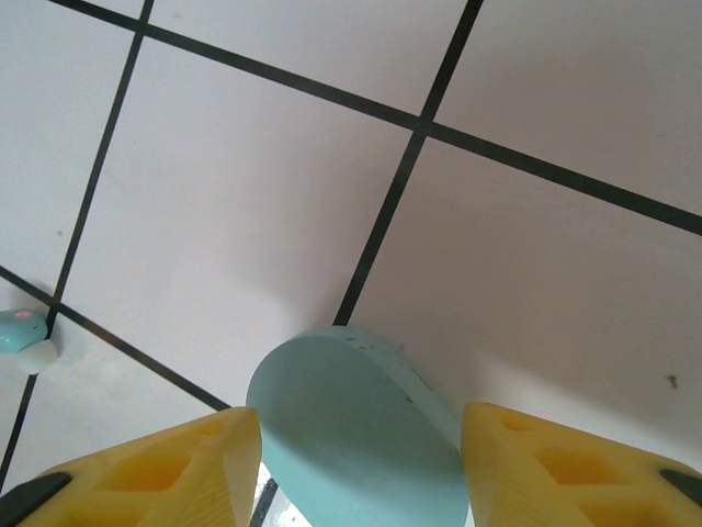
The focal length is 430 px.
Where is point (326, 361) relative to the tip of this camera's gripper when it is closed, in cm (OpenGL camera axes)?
(-0.8, 1.2, -1.3)

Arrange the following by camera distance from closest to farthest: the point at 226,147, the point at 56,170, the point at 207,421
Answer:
the point at 207,421 → the point at 226,147 → the point at 56,170

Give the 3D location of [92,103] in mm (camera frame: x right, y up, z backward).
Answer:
(-88, 56, -146)

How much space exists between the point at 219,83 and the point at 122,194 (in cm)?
5.0

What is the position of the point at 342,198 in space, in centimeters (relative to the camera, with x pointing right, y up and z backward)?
(-0.2, 2.0, -12.1)

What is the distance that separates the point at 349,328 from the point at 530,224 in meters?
0.05

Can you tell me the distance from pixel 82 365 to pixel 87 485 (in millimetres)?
107

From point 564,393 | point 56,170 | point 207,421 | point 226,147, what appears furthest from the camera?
point 56,170

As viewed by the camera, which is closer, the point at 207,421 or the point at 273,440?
the point at 207,421

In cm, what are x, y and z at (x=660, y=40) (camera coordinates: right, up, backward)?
(7.0, 5.2, -9.8)

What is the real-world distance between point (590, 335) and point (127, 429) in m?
0.15

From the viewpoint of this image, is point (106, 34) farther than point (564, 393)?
Yes

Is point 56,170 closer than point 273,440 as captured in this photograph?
No

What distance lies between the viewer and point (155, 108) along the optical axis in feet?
0.46

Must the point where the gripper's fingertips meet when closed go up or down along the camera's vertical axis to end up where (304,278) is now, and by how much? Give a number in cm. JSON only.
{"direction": "up", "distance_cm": 3.1}

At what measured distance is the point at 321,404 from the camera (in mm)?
104

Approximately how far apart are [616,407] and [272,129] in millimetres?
117

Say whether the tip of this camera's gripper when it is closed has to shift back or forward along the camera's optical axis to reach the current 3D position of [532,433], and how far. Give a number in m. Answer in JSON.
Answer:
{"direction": "back", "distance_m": 0.018}

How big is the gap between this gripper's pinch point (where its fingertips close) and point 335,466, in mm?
17

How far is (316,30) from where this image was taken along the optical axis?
122 millimetres

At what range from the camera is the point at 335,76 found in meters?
0.12

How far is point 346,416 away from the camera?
102 mm

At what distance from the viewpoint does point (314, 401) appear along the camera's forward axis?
10.5 centimetres

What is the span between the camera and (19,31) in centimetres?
15.5

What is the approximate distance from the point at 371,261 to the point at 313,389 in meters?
0.04

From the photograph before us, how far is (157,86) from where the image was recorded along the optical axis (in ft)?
0.45

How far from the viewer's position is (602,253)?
0.337 feet
